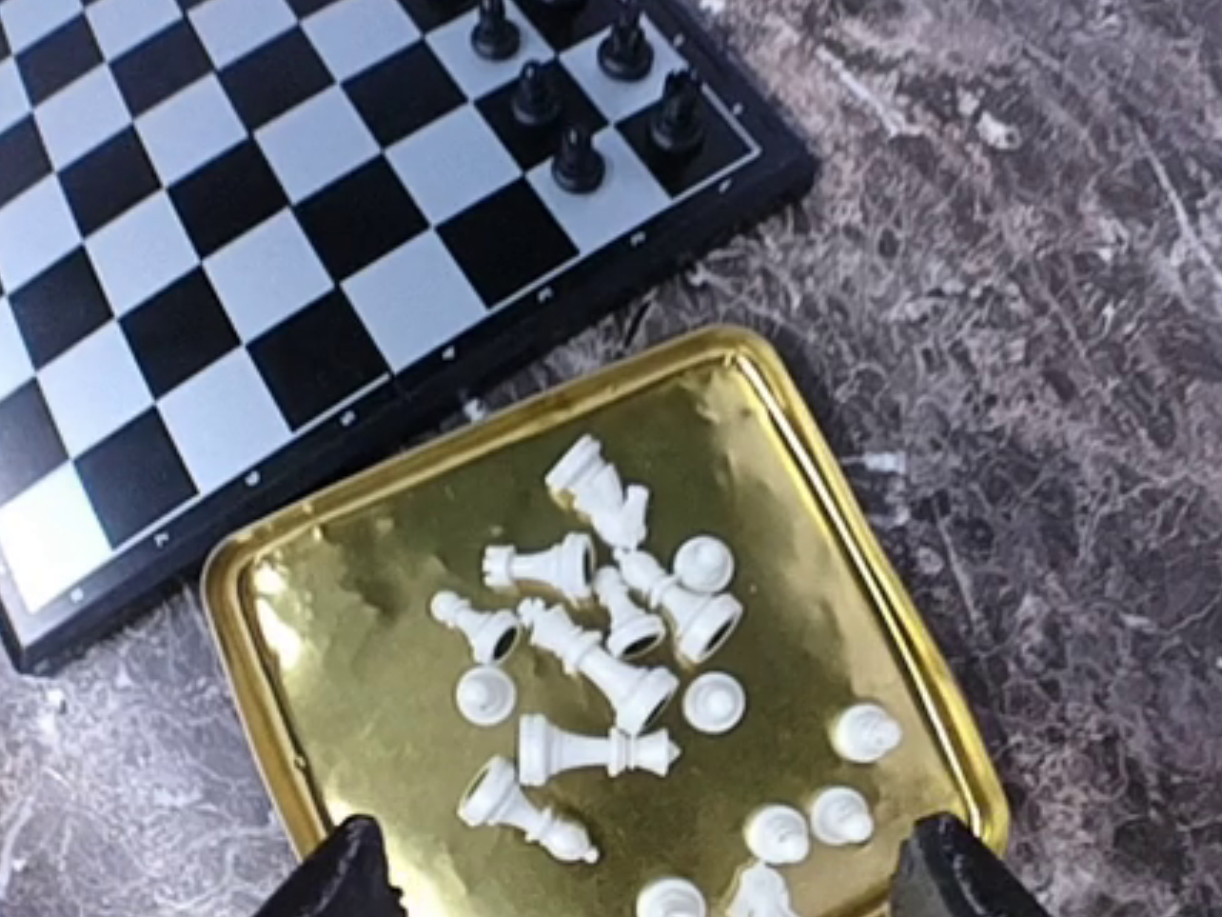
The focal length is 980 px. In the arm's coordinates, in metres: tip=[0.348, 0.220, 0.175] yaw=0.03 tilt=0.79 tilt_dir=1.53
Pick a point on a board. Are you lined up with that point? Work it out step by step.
Board: at (218, 212)
Spot straight below the gripper: (605, 771)
Gap right in the picture: about -0.119 m
Gap up in the picture: about 0.156 m
Picture right, in the arm's axes = (cos(yaw), sin(yaw)) = (cos(0.03), sin(0.03)) = (1.000, 0.030)
Picture up, in the arm's axes = (-sin(yaw), cos(yaw)) = (-0.030, 1.000)
Move = gap right * picture right + gap up * picture up = -0.119 * (1.000, 0.030) + 0.156 * (-0.030, 1.000) = (-0.124, 0.152) m
Target = tip + move = (0.348, 0.220) + (-0.124, 0.152) = (0.224, 0.372) m
Distance to move = sqrt((-0.124)^2 + 0.152^2) = 0.196 m
Lined up (within 0.02 m)? 0.196 >= 0.02, so no
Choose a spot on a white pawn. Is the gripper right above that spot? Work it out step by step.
White pawn: at (495, 798)
Spot straight below the gripper: (605, 771)
Gap right in the picture: about -0.027 m
Gap up in the picture: about -0.007 m
Picture right, in the arm's axes = (cos(yaw), sin(yaw)) = (cos(0.03), sin(0.03)) = (1.000, 0.030)
Picture up, in the arm's axes = (-sin(yaw), cos(yaw)) = (-0.030, 1.000)
Move = gap right * picture right + gap up * picture up = -0.027 * (1.000, 0.030) + (-0.007) * (-0.030, 1.000) = (-0.027, -0.008) m
Target = tip + move = (0.348, 0.220) + (-0.027, -0.008) = (0.321, 0.212) m
Distance to move = sqrt((-0.027)^2 + (-0.008)^2) = 0.028 m
Lined up (within 0.02 m)? 0.028 >= 0.02, so no
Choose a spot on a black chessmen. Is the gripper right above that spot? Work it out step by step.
Black chessmen: at (495, 38)
Spot straight below the gripper: (605, 771)
Gap right in the picture: about -0.038 m
Gap up in the picture: about 0.215 m
Picture right, in the arm's axes = (cos(yaw), sin(yaw)) = (cos(0.03), sin(0.03)) = (1.000, 0.030)
Picture up, in the arm's axes = (-sin(yaw), cos(yaw)) = (-0.030, 1.000)
Move = gap right * picture right + gap up * picture up = -0.038 * (1.000, 0.030) + 0.215 * (-0.030, 1.000) = (-0.044, 0.214) m
Target = tip + move = (0.348, 0.220) + (-0.044, 0.214) = (0.304, 0.434) m
Distance to move = sqrt((-0.044)^2 + 0.214^2) = 0.218 m
Lined up (within 0.02 m)? 0.218 >= 0.02, so no
